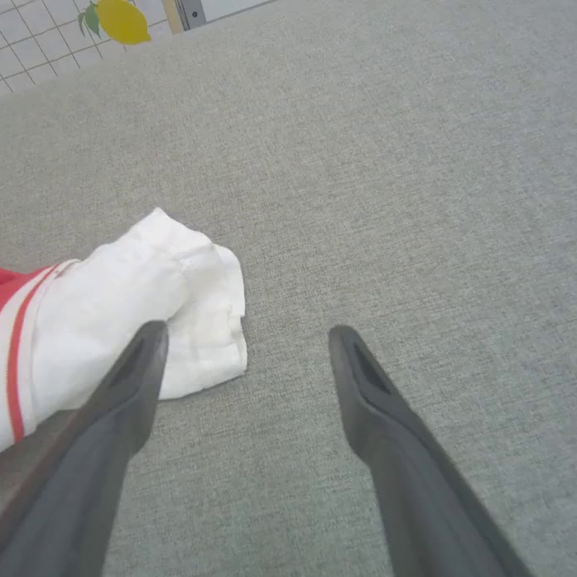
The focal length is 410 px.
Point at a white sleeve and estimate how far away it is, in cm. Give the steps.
Position in the image: (164, 276)
Edges: (35, 325), (242, 290)
Span in pixels = sqrt((242 - 35)^2 + (325 - 290)^2) = 210 px
Real span: about 8.7 cm
Distance from the camera = focal length * real span / span in pixels = 410 * 8.7 / 210 = 17.0 cm
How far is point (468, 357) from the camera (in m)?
0.166
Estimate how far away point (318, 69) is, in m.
0.262
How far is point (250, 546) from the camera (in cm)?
14.2
